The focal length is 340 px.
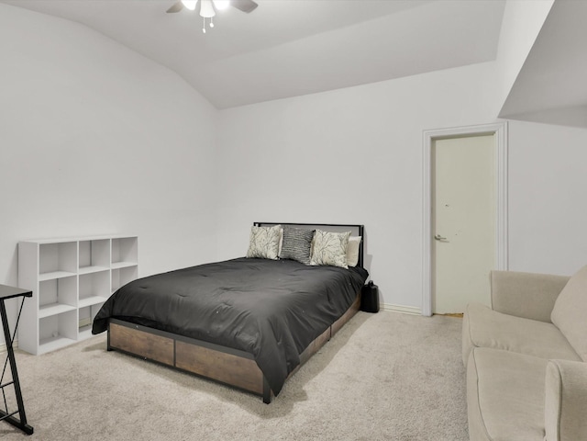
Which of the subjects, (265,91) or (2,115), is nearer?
(2,115)

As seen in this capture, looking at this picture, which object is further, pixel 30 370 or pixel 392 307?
pixel 392 307

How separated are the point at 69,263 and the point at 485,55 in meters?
4.53

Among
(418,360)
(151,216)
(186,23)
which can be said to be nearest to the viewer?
(418,360)

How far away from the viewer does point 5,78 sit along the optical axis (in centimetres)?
283

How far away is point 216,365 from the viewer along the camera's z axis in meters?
2.20

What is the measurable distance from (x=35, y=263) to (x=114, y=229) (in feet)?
3.23

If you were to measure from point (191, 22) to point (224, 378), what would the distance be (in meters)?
3.30

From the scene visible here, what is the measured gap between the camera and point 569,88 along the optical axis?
8.36ft

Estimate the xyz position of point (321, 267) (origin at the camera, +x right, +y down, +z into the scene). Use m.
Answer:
(0.30, 0.50, 3.55)

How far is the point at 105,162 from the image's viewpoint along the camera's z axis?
11.8 feet

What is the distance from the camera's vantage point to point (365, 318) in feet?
12.0

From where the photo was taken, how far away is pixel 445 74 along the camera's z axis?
3643 millimetres

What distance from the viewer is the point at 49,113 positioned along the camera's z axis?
3.12 meters

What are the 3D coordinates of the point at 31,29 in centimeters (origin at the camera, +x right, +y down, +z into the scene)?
(-233, -169, 298)

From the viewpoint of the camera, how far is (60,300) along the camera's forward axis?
320 centimetres

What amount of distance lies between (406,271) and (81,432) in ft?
10.6

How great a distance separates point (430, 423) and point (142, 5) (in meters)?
3.93

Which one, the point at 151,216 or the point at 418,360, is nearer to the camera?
the point at 418,360

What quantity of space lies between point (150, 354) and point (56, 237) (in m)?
1.59

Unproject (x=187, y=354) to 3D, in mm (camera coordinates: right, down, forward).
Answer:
(-732, 922, 2318)

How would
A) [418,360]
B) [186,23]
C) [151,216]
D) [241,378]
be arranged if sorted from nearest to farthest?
1. [241,378]
2. [418,360]
3. [186,23]
4. [151,216]

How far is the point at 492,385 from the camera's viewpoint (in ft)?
4.56
